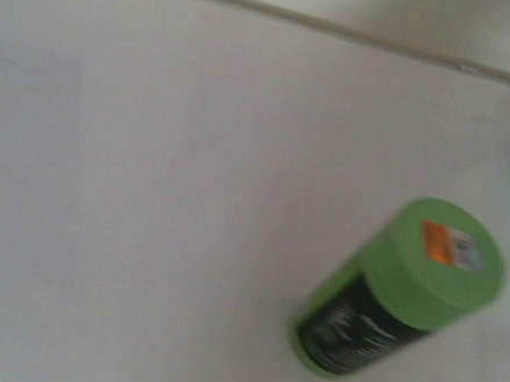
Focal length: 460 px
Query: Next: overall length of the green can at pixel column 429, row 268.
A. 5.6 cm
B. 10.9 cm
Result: B. 10.9 cm
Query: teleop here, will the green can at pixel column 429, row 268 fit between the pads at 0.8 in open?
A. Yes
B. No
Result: B. No
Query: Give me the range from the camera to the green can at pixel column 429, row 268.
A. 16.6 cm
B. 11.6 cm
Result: A. 16.6 cm
